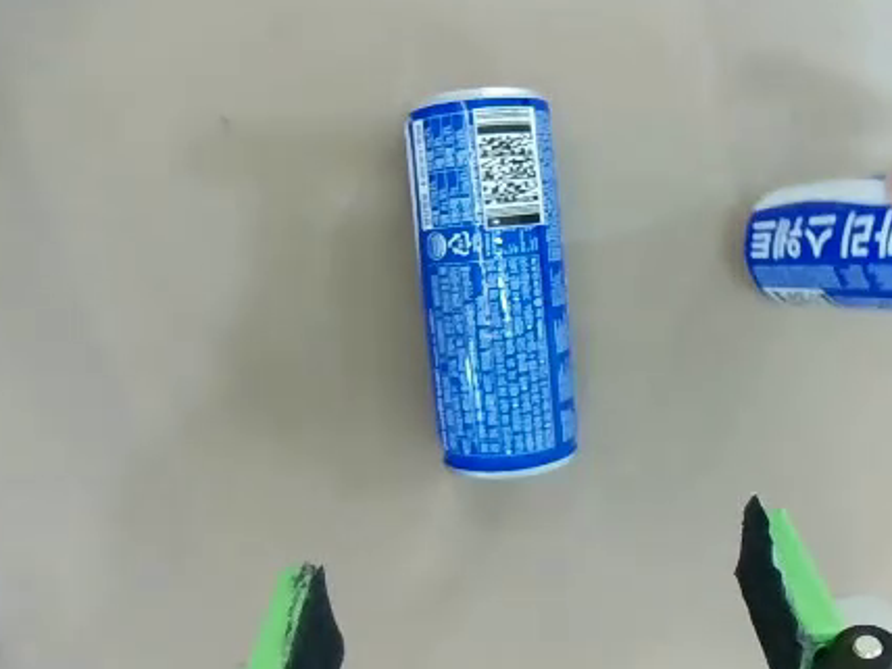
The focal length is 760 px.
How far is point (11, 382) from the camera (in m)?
0.250
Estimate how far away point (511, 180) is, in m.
0.242
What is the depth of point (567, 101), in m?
0.294
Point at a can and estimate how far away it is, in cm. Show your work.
Position in the image: (476, 142)
Edge pixels: (474, 91), (511, 476)
Apparent size = √((511 - 474)² + (476 - 91)²) = 387 px
True size ≈ 13.0 cm
Depth = focal length × true size / apparent size = 760 × 13.0 / 387 = 25.5 cm
